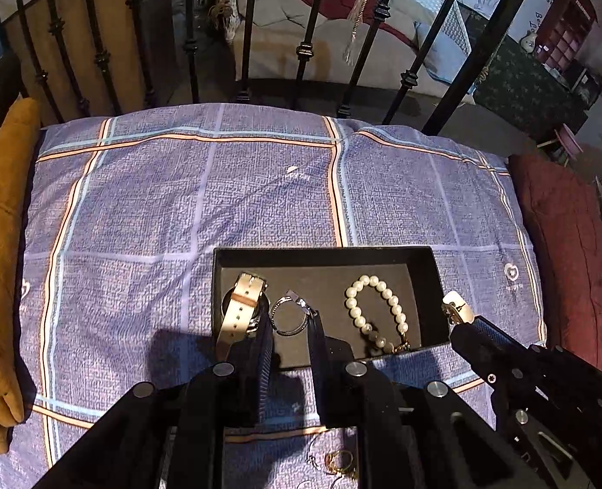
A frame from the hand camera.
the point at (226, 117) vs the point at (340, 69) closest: the point at (226, 117)
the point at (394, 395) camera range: 6.6 cm
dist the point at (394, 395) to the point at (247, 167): 26.7 cm
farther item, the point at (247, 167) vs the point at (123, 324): the point at (247, 167)
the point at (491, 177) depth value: 36.8 cm
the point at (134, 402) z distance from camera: 5.8 cm
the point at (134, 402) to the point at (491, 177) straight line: 52.1 cm
